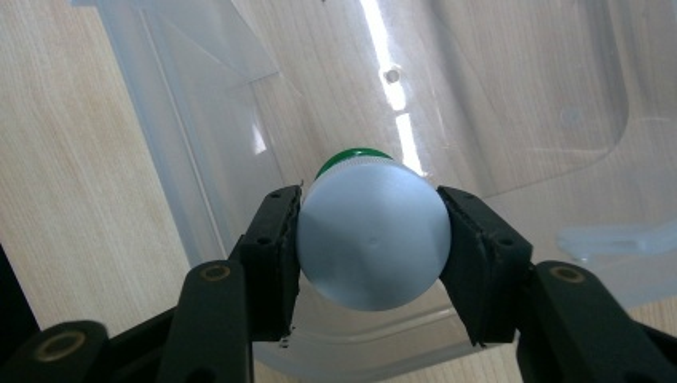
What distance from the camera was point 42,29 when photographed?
168 mm

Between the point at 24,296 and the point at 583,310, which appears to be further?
the point at 24,296

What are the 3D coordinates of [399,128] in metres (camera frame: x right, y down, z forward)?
(0.031, -0.031, 0.172)

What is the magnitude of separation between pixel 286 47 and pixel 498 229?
13.4 cm

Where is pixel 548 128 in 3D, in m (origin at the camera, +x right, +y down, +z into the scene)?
(0.105, -0.031, 0.172)

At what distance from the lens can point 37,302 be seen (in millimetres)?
185

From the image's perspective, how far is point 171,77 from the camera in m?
0.170

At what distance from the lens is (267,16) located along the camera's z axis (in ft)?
0.543

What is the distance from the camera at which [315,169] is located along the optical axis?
17.5 cm

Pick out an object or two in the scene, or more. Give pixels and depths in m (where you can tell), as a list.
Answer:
- small white bottle (371, 243): 0.083 m
- green cap (352, 153)

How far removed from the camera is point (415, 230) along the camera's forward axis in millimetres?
83

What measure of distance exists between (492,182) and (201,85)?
0.153 metres

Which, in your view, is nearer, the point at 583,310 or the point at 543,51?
the point at 583,310

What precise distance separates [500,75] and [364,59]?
6.7 centimetres

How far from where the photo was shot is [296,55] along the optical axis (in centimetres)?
16.8

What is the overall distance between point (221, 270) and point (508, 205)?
154 millimetres

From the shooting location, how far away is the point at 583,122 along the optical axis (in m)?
0.172
